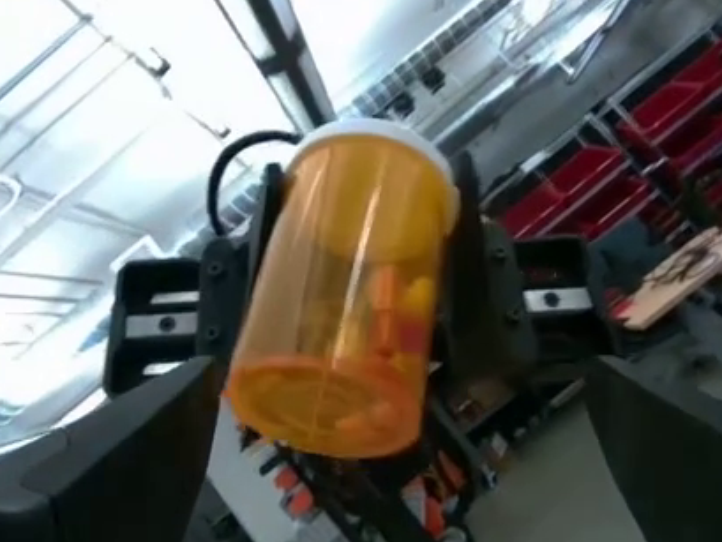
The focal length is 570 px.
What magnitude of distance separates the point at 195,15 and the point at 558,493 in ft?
10.661

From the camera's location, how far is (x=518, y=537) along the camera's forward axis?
312.4cm

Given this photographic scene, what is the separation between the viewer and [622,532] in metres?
2.493

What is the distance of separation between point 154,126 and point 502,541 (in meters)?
3.086

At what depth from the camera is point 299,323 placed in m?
0.111

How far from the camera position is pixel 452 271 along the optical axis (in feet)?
0.530

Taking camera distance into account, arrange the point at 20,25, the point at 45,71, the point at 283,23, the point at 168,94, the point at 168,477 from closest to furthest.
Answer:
the point at 168,477
the point at 283,23
the point at 20,25
the point at 45,71
the point at 168,94

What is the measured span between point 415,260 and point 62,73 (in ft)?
9.651

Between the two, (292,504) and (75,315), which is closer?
(292,504)

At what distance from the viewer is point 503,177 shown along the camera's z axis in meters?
4.766

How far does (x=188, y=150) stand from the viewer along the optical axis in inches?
144.69

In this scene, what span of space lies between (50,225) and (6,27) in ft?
4.580

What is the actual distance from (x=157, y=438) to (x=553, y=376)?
0.157 m

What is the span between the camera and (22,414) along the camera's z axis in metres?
4.240

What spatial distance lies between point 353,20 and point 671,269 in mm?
2368

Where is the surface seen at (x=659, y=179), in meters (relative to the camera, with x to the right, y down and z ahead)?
(2.158, -0.664, 4.179)

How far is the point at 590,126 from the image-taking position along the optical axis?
4.607 metres

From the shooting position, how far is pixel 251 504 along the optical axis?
14.507ft

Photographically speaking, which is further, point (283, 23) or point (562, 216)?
point (562, 216)

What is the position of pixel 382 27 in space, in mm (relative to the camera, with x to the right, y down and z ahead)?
(139, -1656, 3897)

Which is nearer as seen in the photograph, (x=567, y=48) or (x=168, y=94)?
(x=168, y=94)

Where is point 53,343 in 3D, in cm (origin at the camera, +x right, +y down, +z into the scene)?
(-223.2, 52.5, 404.2)

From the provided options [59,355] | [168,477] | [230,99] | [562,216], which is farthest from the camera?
[562,216]
